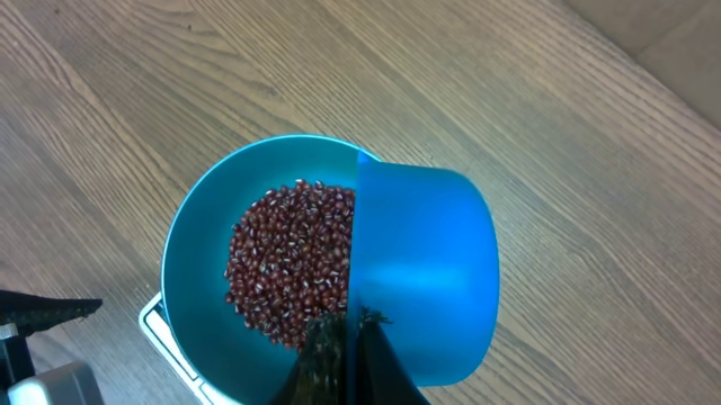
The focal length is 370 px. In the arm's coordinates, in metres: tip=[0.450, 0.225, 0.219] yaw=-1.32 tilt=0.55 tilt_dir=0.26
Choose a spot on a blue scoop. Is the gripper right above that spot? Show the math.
Blue scoop: at (424, 252)
Going straight down, the gripper lands at: (359, 273)
Gap right in the image ≈ 0.017 m
Gap up in the image ≈ 0.021 m
Image right, in the arm's axes = (cos(yaw), sin(yaw)) = (cos(-1.32), sin(-1.32)) = (0.248, -0.969)
Image up, in the arm's axes = (-sin(yaw), cos(yaw)) = (0.969, 0.248)
Move = gap right × image right + gap up × image up = 0.017 × (0.248, -0.969) + 0.021 × (0.969, 0.248) = (0.025, -0.011) m
Target = tip + move = (0.450, 0.225) + (0.025, -0.011) = (0.475, 0.214) m
Length of the move = √(0.025² + (-0.011)²) = 0.027 m
Lined up (within 0.02 m)? 0.027 ≥ 0.02, so no
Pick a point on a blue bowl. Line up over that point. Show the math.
Blue bowl: at (243, 365)
Going straight down, the gripper lands at: (359, 273)
Gap right in the image ≈ -0.076 m
Gap up in the image ≈ -0.056 m
Image right, in the arm's axes = (cos(yaw), sin(yaw)) = (cos(-1.32), sin(-1.32)) = (0.248, -0.969)
Image up, in the arm's axes = (-sin(yaw), cos(yaw)) = (0.969, 0.248)
Move = gap right × image right + gap up × image up = -0.076 × (0.248, -0.969) + (-0.056) × (0.969, 0.248) = (-0.073, 0.060) m
Target = tip + move = (0.450, 0.225) + (-0.073, 0.060) = (0.377, 0.285) m
Length of the move = √((-0.073)² + 0.060²) = 0.094 m
Already lined up (within 0.02 m)? 0.094 ≥ 0.02, so no
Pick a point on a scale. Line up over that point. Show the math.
Scale: at (151, 320)
Going straight down, the gripper lands at: (359, 273)
Gap right in the image ≈ -0.172 m
Gap up in the image ≈ -0.040 m
Image right, in the arm's axes = (cos(yaw), sin(yaw)) = (cos(-1.32), sin(-1.32)) = (0.248, -0.969)
Image up, in the arm's axes = (-sin(yaw), cos(yaw)) = (0.969, 0.248)
Move = gap right × image right + gap up × image up = -0.172 × (0.248, -0.969) + (-0.040) × (0.969, 0.248) = (-0.081, 0.157) m
Target = tip + move = (0.450, 0.225) + (-0.081, 0.157) = (0.369, 0.382) m
Length of the move = √((-0.081)² + 0.157²) = 0.177 m
Already lined up (within 0.02 m)? 0.177 ≥ 0.02, so no
